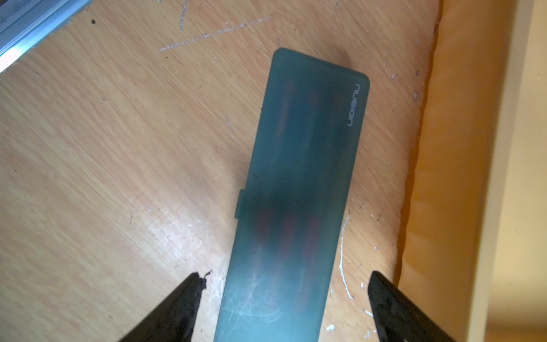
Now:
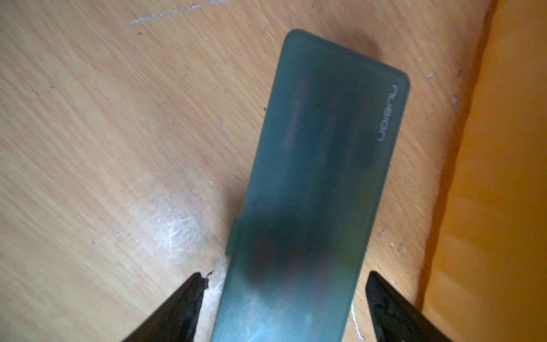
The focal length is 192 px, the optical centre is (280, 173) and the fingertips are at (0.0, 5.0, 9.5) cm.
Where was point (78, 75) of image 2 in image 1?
[122, 89]
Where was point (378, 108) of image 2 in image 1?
[347, 101]
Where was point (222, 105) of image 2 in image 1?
[228, 107]
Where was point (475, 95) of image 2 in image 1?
[429, 89]
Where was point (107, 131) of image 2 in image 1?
[143, 130]
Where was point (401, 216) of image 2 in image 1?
[378, 191]
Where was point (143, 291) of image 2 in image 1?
[169, 255]
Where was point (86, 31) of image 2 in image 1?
[128, 58]
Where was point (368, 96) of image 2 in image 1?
[338, 93]
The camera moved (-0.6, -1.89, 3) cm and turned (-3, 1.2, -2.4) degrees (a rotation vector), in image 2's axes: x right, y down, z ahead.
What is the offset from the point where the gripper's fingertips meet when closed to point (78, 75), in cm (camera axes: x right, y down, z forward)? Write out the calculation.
Same point in image 1: (122, 89)
Lens distortion: small
With the camera's turn undone = (122, 89) rotated by (3, -1.2, 2.4) degrees = (115, 68)
Parallax in x = 115 - 78 = 37 px
Pixels from centre = 115 - 280 = -165 px
Depth = (focal length * move right - pixels from centre * move ahead) / parallax = (192 * (-0.6) - (-165) * 3) / 37 = (-115.2 - (-495)) / 37 = 379.8 / 37 = 10.3 cm
Right of the camera ~ -10.9 cm
Down from the camera ~ -4.9 cm
From the fingertips = (right, down, depth) - fingertips = (-10.9, -4.9, 10.3) - (0.0, 5.0, 9.5) = (-10.9, -9.9, 0.8) cm
Between the fingers? no
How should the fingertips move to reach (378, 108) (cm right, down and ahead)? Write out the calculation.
Same point in image 1: (347, 101)
Lens distortion: small
With the camera's turn undone = (347, 101) rotated by (3, -1.2, 2.4) degrees = (347, 93)
Parallax in x = 347 - 378 = -31 px
Pixels from centre = 347 - 280 = 67 px
Depth = (focal length * move right - pixels from centre * move ahead) / parallax = (192 * (-0.6) - 67 * 3) / (-31) = (-115.2 - 201) / (-31) = -316.2 / (-31) = 10.2 cm
Right of the camera ~ 5.2 cm
Down from the camera ~ -3.2 cm
From the fingertips = (right, down, depth) - fingertips = (5.2, -3.2, 10.2) - (0.0, 5.0, 9.5) = (5.2, -8.2, 0.7) cm
Between the fingers? no
